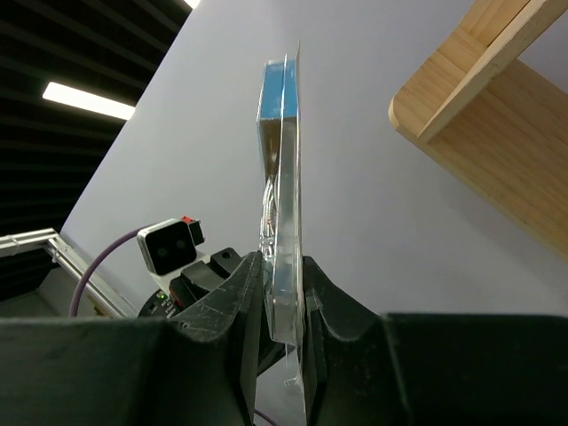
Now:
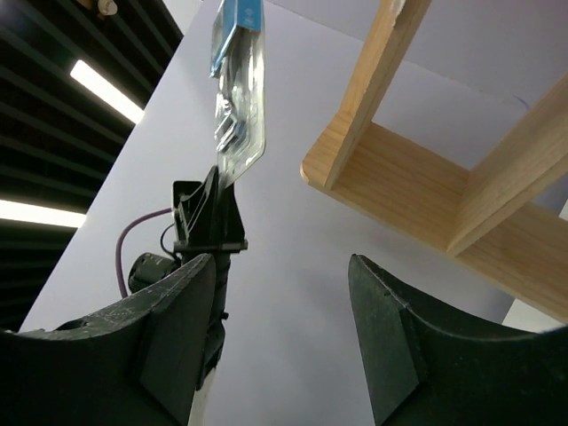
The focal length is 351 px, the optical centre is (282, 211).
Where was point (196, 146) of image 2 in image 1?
[256, 53]
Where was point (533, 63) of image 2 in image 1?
out of view
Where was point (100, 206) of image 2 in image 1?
[141, 112]
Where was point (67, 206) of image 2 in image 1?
[121, 97]
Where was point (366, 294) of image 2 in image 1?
on the gripper
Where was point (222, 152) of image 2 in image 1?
moved
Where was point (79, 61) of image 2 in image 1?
out of view
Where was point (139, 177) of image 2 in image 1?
[186, 83]
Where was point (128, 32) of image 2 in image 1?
out of view
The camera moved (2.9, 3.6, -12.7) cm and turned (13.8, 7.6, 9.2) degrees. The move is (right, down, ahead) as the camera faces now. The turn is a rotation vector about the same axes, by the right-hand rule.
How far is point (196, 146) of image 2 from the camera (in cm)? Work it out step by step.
Same point in image 1: (256, 53)
Lens distortion: small
Corrected for the turn = (256, 53) rotated by (-13.8, -7.6, -9.2) degrees = (195, 153)
Shift in y = 153 - 146 = 7 px, too small to triangulate
Estimated depth ~ 82.8 cm
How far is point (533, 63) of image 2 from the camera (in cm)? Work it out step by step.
Same point in image 1: out of view, so can't triangulate
Estimated depth ~ 63.8 cm
